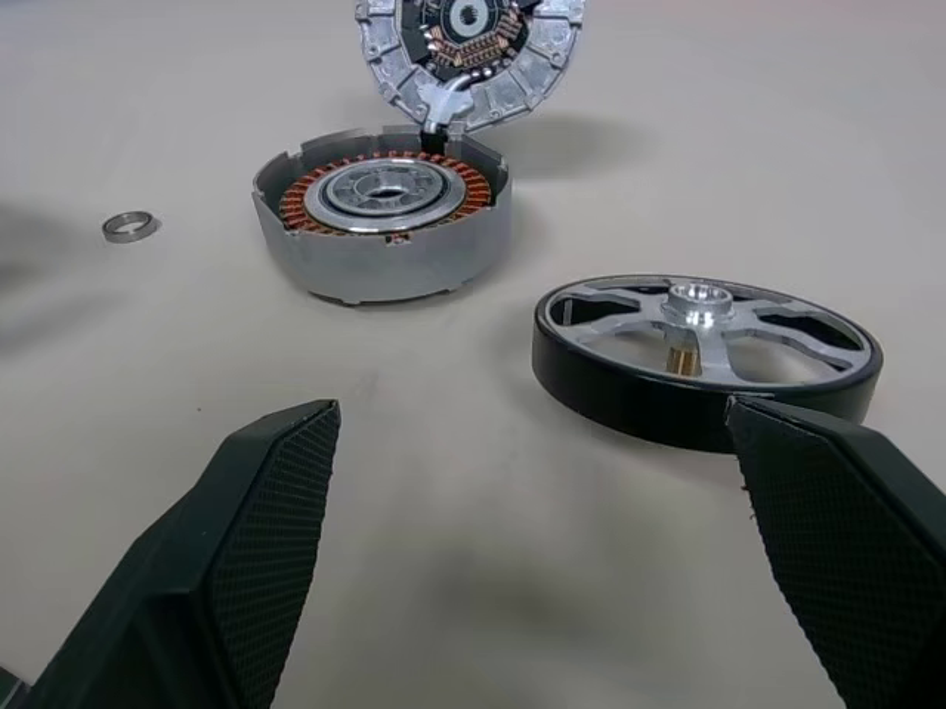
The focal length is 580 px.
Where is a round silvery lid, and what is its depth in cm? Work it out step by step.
Position in the image: (464, 65)
Opposite edges: (370, 66), (566, 66)
Size in the image = 566 - 370 = 196 px
Physical size ≈ 8.0 cm
Depth = focal length · physical size / size in the image = 580 · 8.0 / 196 = 23.7 cm
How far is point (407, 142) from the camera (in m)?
0.246
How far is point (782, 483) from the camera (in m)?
0.085
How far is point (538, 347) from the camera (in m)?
0.154
